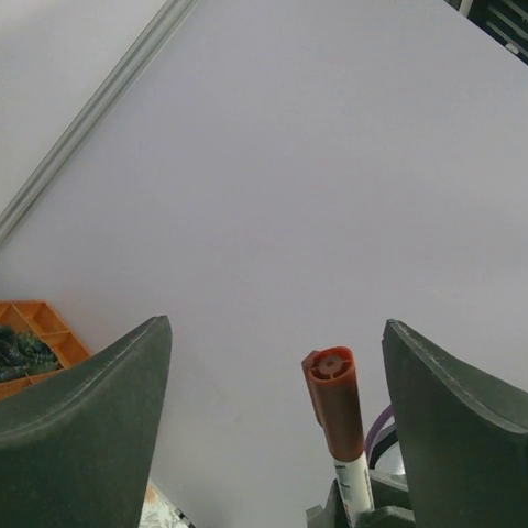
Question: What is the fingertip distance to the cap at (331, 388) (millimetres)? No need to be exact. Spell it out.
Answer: Thirty-five millimetres.

